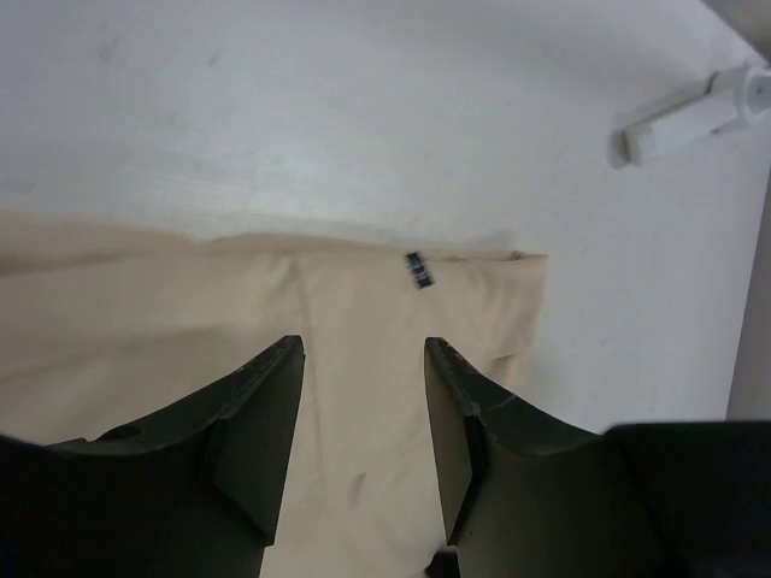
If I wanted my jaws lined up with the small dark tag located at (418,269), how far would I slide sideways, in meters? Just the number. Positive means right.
+0.025
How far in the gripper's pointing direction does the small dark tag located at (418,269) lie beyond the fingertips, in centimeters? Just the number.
11.5
